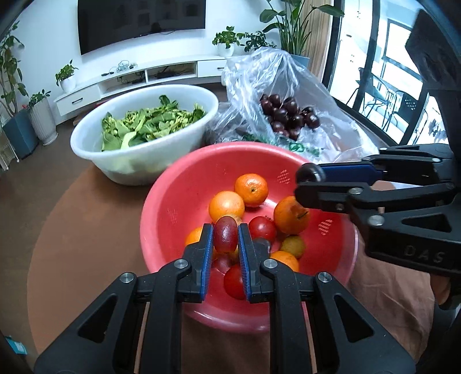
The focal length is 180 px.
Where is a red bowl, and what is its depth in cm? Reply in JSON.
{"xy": [175, 208], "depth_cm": 16.6}
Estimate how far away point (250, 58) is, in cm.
23.3
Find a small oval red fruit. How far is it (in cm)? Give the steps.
Pixel: (226, 230)
Edges: (225, 215), (225, 253)
Apparent size = 253 - 215 = 38 px
Physical size ≈ 2.6 cm
Distance from the camera = focal length · physical size / apparent size = 180 · 2.6 / 38 = 12.3 cm
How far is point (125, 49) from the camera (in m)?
1.220
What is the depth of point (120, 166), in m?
0.181
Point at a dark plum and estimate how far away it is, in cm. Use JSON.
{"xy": [274, 99], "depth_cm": 30.5}
